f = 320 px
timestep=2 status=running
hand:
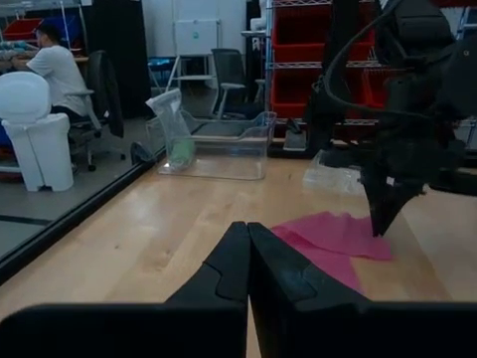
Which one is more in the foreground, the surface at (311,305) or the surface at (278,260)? The surface at (311,305).
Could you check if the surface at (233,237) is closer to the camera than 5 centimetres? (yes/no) No.
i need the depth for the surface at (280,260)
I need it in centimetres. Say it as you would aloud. Eight centimetres.
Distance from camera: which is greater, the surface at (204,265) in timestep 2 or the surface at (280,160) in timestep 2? The surface at (280,160) in timestep 2.
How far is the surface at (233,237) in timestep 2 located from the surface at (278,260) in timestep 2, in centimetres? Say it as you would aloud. Two centimetres.
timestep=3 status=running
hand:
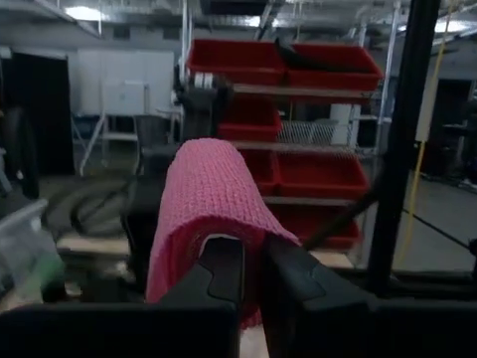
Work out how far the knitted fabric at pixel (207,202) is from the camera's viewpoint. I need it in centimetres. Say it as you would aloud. Ten centimetres.
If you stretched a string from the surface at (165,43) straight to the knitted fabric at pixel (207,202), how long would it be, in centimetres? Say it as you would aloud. Five hundred twenty-four centimetres.
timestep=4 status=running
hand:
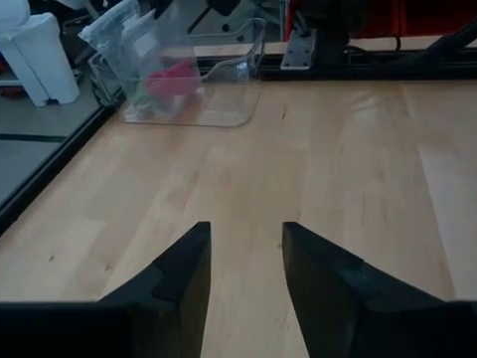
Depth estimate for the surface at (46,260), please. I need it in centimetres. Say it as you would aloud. Thirty-three centimetres.
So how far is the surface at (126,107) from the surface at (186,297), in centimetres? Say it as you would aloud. Fifty-two centimetres.
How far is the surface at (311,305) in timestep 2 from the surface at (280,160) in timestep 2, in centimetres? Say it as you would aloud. Sixty-nine centimetres.
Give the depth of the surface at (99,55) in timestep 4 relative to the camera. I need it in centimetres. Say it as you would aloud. Forty-five centimetres.
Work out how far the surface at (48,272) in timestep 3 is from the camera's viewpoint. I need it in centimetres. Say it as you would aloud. Fifty-eight centimetres.
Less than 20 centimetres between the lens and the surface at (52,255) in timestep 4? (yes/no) No.
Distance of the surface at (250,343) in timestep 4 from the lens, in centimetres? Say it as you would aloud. Twenty-five centimetres.
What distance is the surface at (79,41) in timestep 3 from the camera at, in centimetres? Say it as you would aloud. Four hundred sixty-three centimetres.
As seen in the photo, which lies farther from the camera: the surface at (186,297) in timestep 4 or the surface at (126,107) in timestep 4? The surface at (126,107) in timestep 4.
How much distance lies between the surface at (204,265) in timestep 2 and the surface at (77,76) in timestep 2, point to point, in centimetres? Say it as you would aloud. Three hundred three centimetres.
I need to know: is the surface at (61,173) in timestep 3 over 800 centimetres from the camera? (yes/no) No.
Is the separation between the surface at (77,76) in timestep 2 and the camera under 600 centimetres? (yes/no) Yes.
